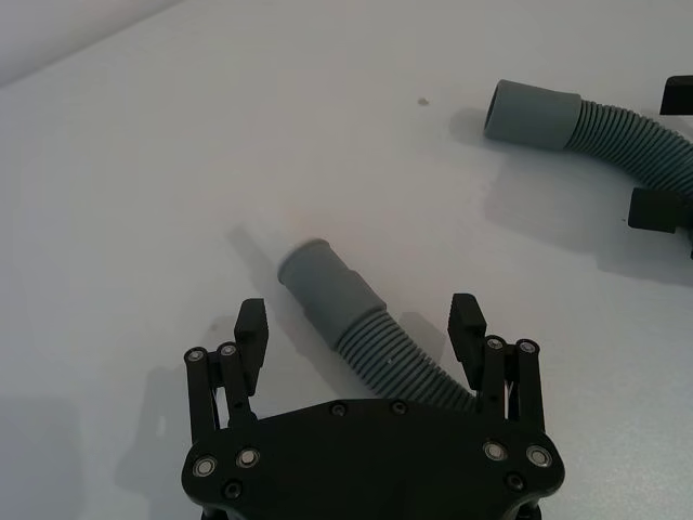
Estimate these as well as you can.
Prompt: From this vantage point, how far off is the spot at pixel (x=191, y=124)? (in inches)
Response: Its depth is about 9.6 inches.

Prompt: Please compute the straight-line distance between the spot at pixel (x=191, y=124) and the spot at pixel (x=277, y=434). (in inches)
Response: Somewhere around 7.7 inches.

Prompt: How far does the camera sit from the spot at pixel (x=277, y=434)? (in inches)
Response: Maybe 4.2 inches.

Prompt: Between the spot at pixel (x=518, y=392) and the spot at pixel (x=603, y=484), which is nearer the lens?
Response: The spot at pixel (x=518, y=392), by the look of it.

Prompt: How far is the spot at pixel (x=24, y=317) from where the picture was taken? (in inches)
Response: Roughly 7.6 inches.

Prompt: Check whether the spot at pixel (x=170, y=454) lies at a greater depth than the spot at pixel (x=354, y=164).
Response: No

